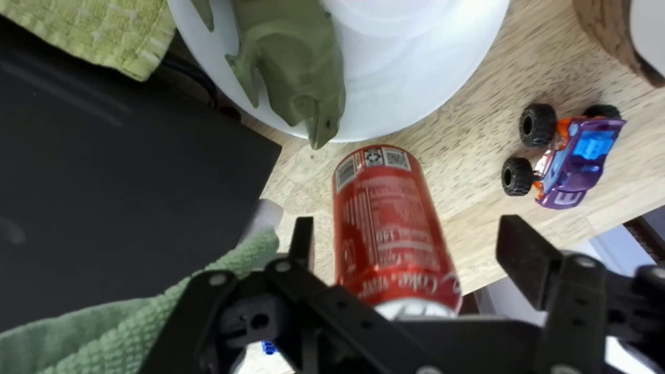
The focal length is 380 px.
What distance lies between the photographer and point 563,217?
31.9cm

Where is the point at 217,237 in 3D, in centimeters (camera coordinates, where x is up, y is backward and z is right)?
(-2.1, -16.9, -5.2)

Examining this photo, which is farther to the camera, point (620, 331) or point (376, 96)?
point (376, 96)

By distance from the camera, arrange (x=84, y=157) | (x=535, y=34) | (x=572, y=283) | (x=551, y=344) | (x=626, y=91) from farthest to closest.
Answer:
(x=626, y=91)
(x=535, y=34)
(x=84, y=157)
(x=572, y=283)
(x=551, y=344)

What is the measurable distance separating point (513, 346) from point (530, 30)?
0.201 meters

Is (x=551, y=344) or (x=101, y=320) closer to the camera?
(x=551, y=344)

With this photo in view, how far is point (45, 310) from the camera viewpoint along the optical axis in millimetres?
111

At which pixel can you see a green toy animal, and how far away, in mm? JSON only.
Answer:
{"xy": [301, 68], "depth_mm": 188}

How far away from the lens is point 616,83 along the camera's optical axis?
243 mm

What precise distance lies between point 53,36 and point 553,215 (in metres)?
0.350

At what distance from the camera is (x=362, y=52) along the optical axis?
206 millimetres

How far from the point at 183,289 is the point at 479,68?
21.0cm

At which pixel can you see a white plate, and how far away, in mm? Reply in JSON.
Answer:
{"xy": [415, 98], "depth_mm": 230}

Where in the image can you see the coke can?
(389, 229)

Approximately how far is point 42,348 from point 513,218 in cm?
15.5

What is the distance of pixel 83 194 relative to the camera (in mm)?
141

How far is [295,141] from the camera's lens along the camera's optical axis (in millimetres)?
270

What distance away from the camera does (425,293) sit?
166 millimetres

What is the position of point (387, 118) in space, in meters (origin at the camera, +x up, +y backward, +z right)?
(0.044, -0.237, 0.033)

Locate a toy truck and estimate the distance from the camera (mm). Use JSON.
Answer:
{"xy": [576, 156], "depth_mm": 227}

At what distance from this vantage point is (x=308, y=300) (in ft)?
0.309
